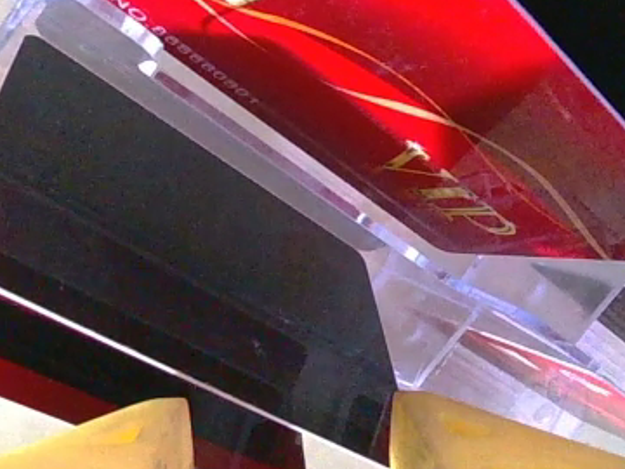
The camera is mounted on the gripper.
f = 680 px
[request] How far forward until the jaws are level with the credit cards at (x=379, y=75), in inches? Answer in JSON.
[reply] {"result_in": 0.5}
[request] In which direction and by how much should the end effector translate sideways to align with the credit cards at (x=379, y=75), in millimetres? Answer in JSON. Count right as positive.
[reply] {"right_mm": 11}
